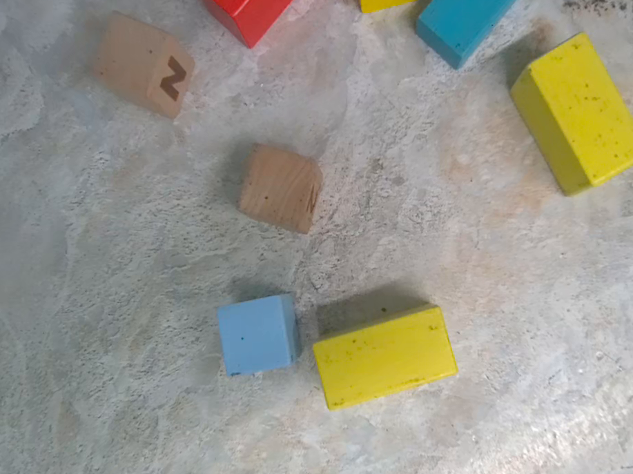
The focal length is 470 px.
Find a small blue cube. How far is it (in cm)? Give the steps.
Position in the image: (260, 340)
Opposite edges: (221, 340), (296, 329)
Apparent span = sqrt((296 - 221)^2 + (340 - 329)^2) = 76 px
Real span ≈ 3.2 cm
Distance = focal length * real span / apparent span = 470 * 3.2 / 76 = 19.8 cm
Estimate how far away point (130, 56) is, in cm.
20.7
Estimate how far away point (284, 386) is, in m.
0.23
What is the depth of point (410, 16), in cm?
23.3
